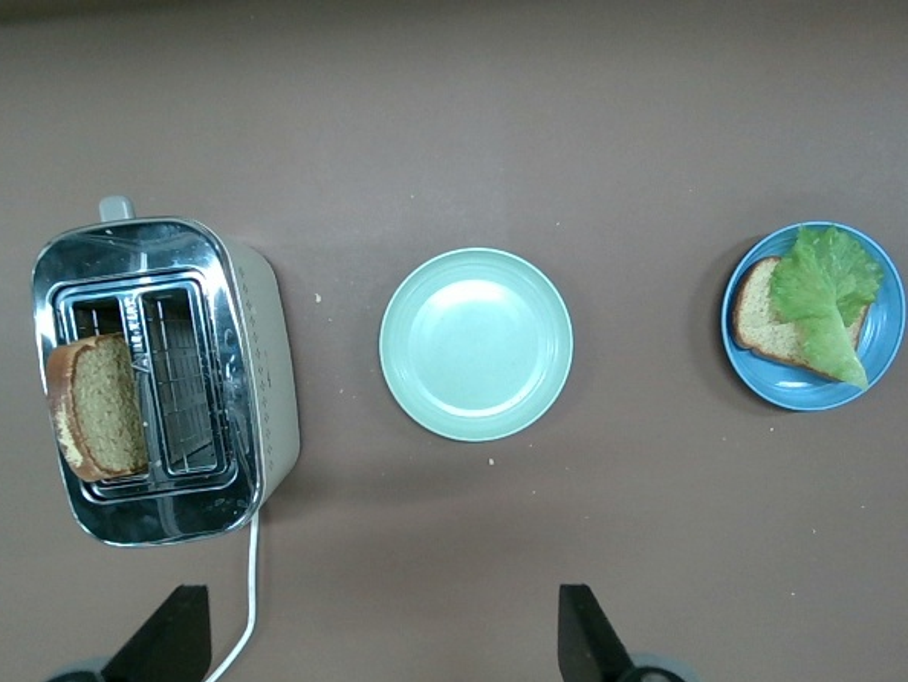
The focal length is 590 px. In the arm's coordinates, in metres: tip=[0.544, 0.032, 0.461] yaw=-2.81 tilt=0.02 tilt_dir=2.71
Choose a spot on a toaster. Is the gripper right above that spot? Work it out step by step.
Toaster: at (190, 297)
Going straight down, the gripper lands at: (408, 388)
Gap right in the picture ≈ -0.157 m
Gap up in the picture ≈ 0.093 m
Picture right, in the arm's axes = (cos(yaw), sin(yaw)) = (cos(-2.81), sin(-2.81)) = (-0.946, -0.326)
Picture up, in the arm's axes = (-sin(yaw), cos(yaw)) = (0.326, -0.946)
Move = gap right × picture right + gap up × picture up = -0.157 × (-0.946, -0.326) + 0.093 × (0.326, -0.946) = (0.179, -0.037) m
New position = tip + move = (0.544, 0.032) + (0.179, -0.037) = (0.723, -0.005) m
Distance to move = √(0.179² + (-0.037)²) = 0.183 m
Lined up (within 0.02 m)? 0.183 ≥ 0.02, so no
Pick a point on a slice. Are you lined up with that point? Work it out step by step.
Slice: at (98, 421)
Going straight down, the gripper lands at: (408, 388)
Gap right in the picture ≈ -0.218 m
Gap up in the picture ≈ 0.006 m, ignoring height (the point only appears below the landing spot because of the viewpoint)
Picture right, in the arm's axes = (cos(yaw), sin(yaw)) = (cos(-2.81), sin(-2.81)) = (-0.946, -0.326)
Picture up, in the arm's axes = (-sin(yaw), cos(yaw)) = (0.326, -0.946)
Move = gap right × picture right + gap up × picture up = -0.218 × (-0.946, -0.326) + 0.006 × (0.326, -0.946) = (0.208, 0.065) m
New position = tip + move = (0.544, 0.032) + (0.208, 0.065) = (0.752, 0.097) m
Distance to move = √(0.208² + 0.065²) = 0.218 m
Lined up (within 0.02 m)? 0.218 ≥ 0.02, so no
